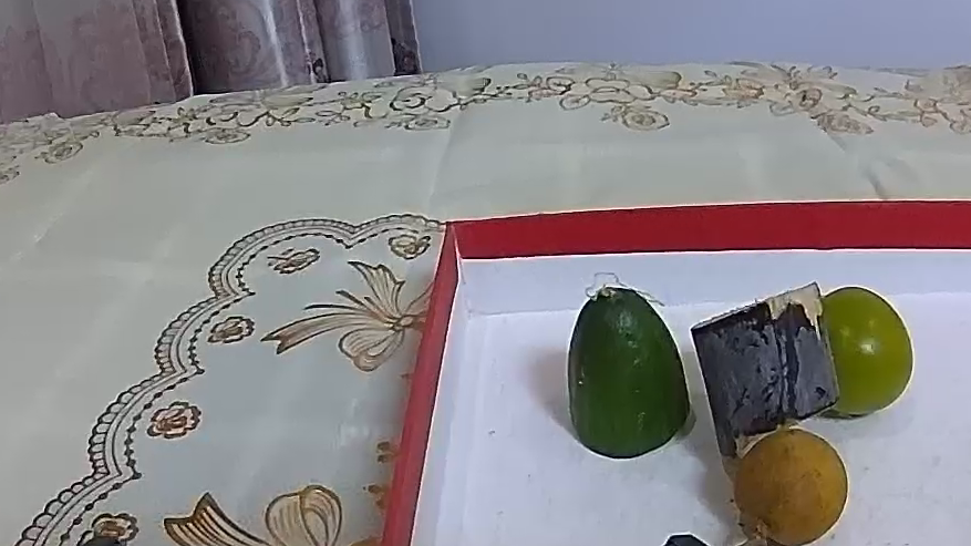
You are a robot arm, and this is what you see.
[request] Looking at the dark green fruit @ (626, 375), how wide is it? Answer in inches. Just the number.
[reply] 1.2
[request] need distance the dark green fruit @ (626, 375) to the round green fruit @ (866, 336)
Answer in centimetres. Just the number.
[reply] 6.9
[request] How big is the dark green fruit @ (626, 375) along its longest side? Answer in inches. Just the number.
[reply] 1.8
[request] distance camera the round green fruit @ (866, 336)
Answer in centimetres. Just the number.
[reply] 19.7
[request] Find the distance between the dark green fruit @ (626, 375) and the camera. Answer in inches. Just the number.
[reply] 8.0
